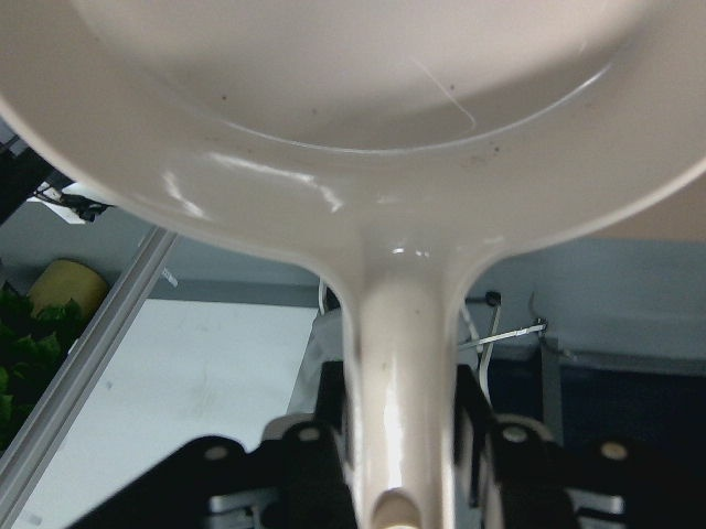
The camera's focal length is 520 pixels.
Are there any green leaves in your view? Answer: Yes, at the left edge.
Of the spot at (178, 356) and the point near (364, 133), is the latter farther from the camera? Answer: No.
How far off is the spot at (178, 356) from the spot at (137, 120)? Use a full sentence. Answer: The straight-line distance between the spot at (137, 120) and the spot at (178, 356) is 1.851 m.
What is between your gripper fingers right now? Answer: The handle of a cream-coloured pan-like object.
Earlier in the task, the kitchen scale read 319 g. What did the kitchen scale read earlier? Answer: 319 g.
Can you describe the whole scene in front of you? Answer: A glossy cream-coloured pan-like object with a handle fills the upper part of my view, its handle running down between my dark gripper fingers. Behind it are a white surface, a metal rail and a grey wall. Some green leaves and a yellowish round object are at the left edge.
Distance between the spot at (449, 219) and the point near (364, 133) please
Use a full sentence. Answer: The straight-line distance between the spot at (449, 219) and the point near (364, 133) is 0.046 m.
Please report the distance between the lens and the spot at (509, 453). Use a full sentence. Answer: Along the camera's viewing axis, the spot at (509, 453) is 0.101 m out.
